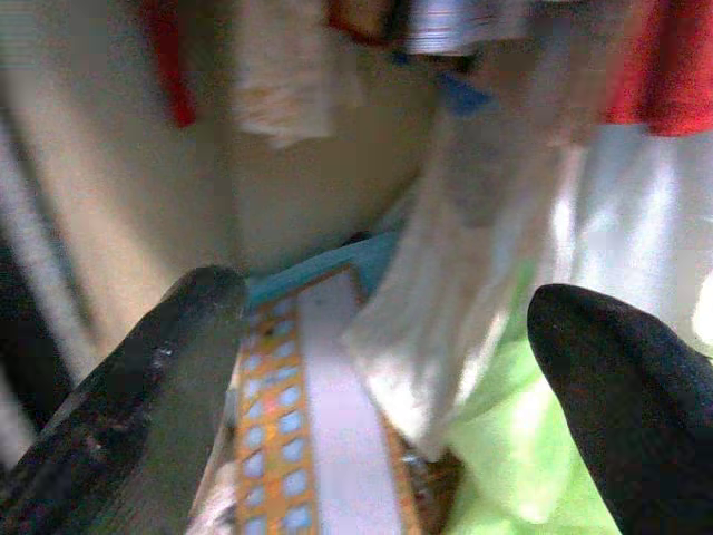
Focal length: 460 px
Depth to the colourful grid-patterned board, please. Roughly is fine. Answer: roughly 22 in
